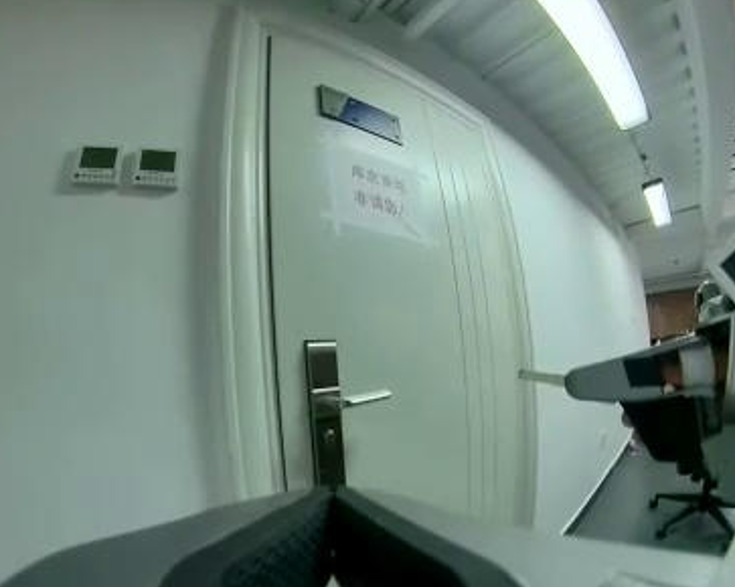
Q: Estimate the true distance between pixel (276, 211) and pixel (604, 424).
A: 226.4 centimeters
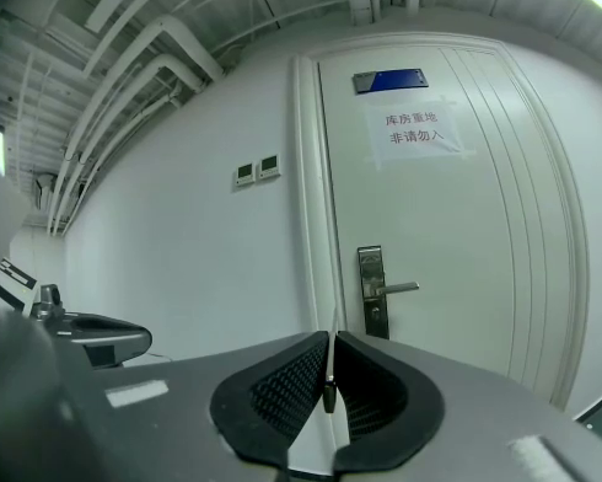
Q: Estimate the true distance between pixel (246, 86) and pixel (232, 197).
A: 60.9 centimeters
